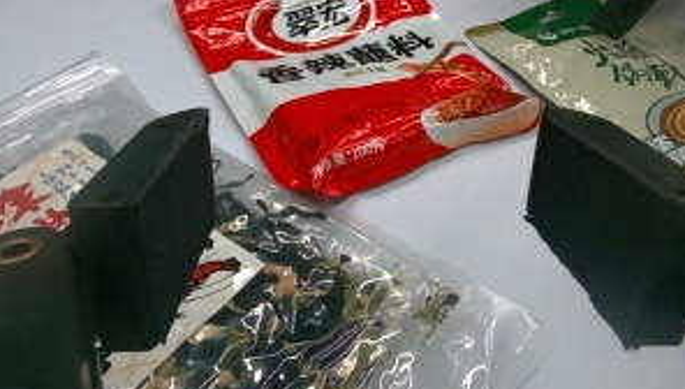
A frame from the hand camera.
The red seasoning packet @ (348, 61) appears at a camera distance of 29.1 cm.
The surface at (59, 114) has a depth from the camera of 25.7 cm.
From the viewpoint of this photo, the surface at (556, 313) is 19.9 cm away.
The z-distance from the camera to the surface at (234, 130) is 26.4 cm.
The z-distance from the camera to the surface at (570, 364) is 18.6 cm.
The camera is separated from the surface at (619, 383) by 18.2 cm.
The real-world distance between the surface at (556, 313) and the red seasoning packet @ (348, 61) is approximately 17.4 cm.
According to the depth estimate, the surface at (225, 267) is 18.3 cm from the camera.
